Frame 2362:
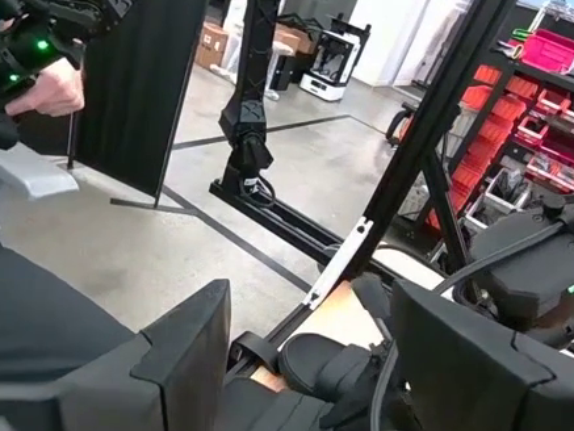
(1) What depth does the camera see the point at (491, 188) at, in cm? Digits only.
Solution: 209
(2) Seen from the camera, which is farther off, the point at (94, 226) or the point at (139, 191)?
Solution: point at (139, 191)
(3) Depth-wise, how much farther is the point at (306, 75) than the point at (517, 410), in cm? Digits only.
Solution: 526
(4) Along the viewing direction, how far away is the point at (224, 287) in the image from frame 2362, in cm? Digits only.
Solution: 10
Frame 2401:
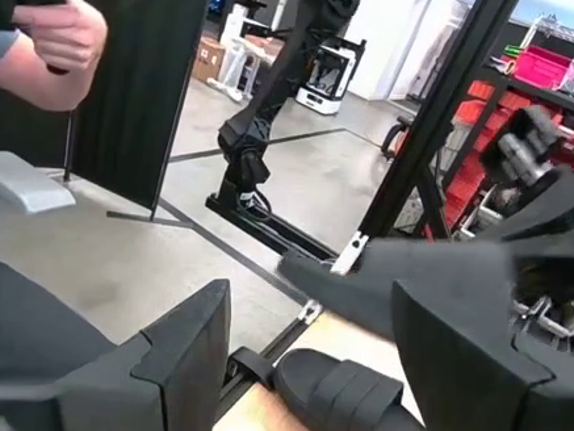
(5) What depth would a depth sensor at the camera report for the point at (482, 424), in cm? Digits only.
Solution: 7
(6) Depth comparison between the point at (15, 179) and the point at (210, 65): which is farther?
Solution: point at (210, 65)
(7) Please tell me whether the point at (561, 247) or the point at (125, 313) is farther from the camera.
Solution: point at (125, 313)
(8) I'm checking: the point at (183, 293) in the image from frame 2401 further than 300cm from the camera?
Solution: no
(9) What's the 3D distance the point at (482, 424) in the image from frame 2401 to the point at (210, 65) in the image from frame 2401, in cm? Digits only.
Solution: 493
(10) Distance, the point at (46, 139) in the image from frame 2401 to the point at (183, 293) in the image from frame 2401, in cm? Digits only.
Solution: 107
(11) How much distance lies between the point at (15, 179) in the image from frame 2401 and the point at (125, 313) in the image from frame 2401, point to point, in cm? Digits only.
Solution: 90
